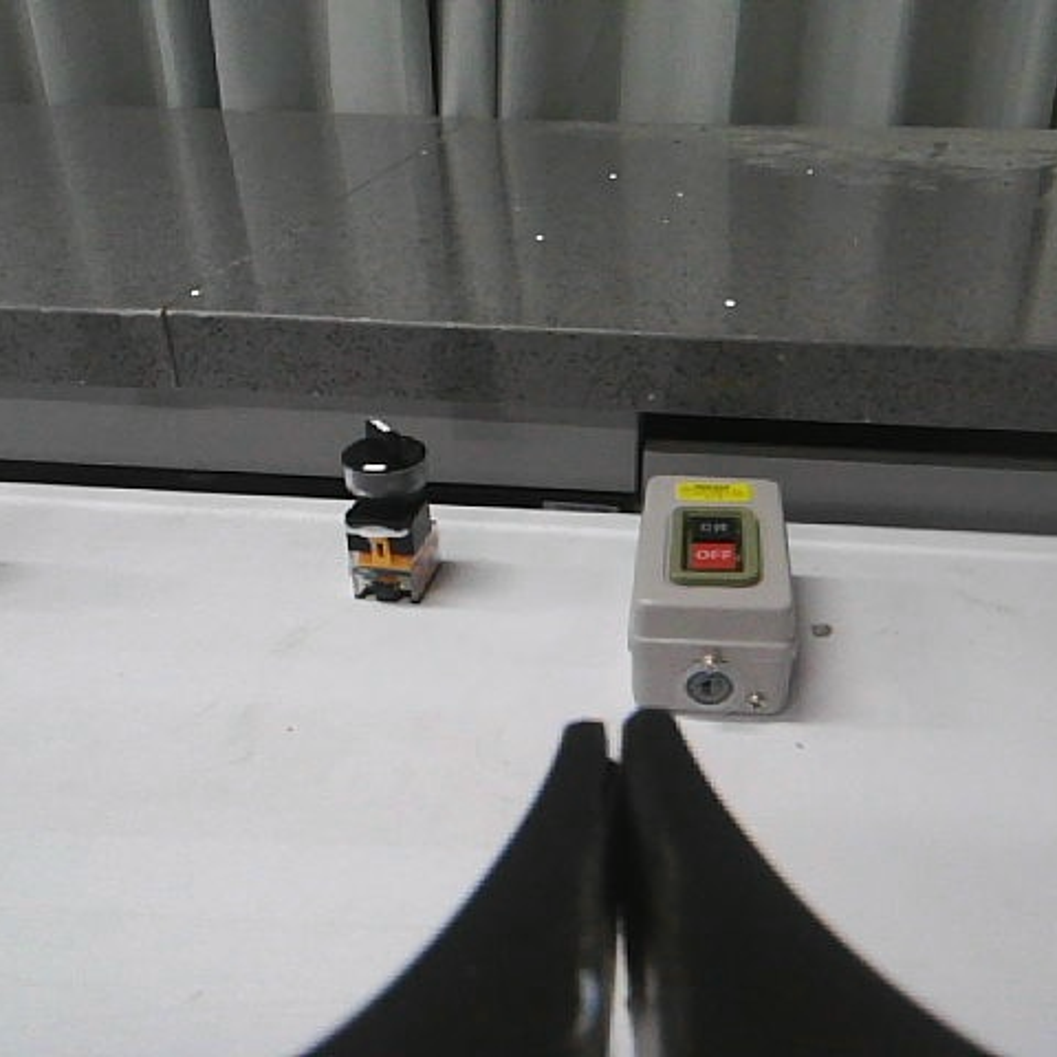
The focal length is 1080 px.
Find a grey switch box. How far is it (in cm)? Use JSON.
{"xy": [712, 633], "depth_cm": 38.1}
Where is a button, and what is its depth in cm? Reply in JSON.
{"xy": [716, 556], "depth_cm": 40.0}
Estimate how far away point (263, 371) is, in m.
0.514
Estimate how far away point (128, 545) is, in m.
0.509
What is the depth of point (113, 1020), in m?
0.290
